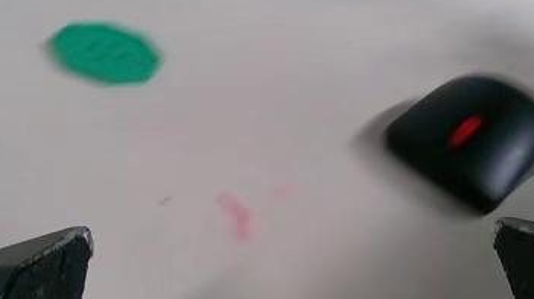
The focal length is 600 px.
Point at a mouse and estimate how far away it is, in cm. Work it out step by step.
Location: (475, 134)
Opposite edges: (423, 98), (530, 173)
Span in the image = √((530 - 423)² + (173 - 98)²) = 131 px
True span ≈ 5.6 cm
Distance = focal length · true span / span in the image = 600 · 5.6 / 131 = 25.6 cm
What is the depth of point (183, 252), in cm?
17.9
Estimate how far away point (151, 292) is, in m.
0.164
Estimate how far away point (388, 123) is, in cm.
27.8
